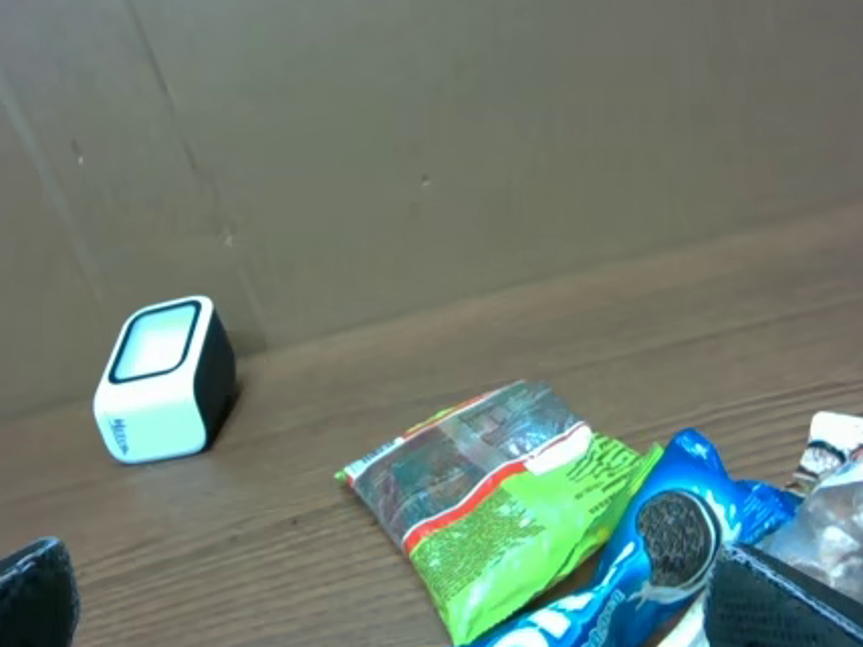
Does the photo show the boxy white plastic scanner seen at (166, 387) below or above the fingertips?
above
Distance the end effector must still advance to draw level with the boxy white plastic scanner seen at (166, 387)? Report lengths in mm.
363 millimeters
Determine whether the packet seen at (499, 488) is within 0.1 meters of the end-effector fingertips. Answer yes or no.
no
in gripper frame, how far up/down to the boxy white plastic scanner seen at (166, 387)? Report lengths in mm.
down: 172 millimeters
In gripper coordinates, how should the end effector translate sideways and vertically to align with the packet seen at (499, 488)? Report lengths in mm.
right: 56 millimeters; down: 142 millimeters
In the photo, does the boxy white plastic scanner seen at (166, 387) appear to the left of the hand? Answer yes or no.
yes
